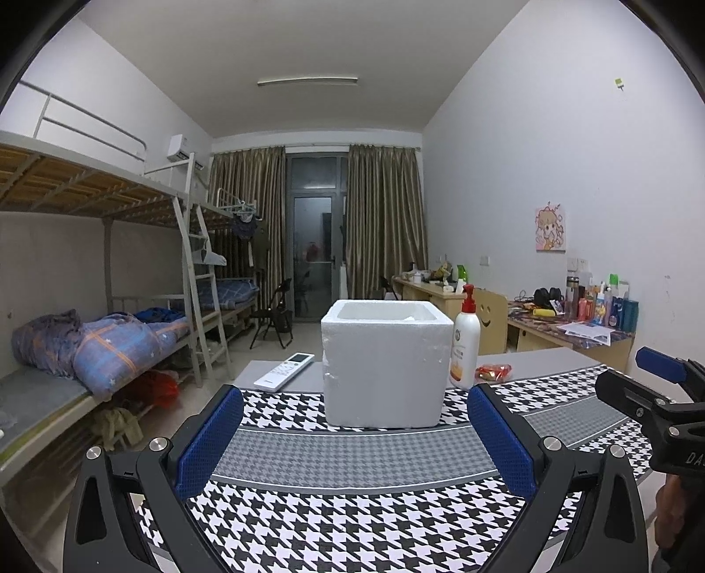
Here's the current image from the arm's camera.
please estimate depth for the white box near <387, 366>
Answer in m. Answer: about 0.35 m
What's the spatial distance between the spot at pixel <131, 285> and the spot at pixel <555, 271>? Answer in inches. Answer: about 140 in
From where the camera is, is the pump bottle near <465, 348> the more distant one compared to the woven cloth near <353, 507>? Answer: yes
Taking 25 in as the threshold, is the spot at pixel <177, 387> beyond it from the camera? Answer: yes
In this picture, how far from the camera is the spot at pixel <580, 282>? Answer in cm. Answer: about 110 cm
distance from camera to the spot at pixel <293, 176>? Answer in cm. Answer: about 378 cm
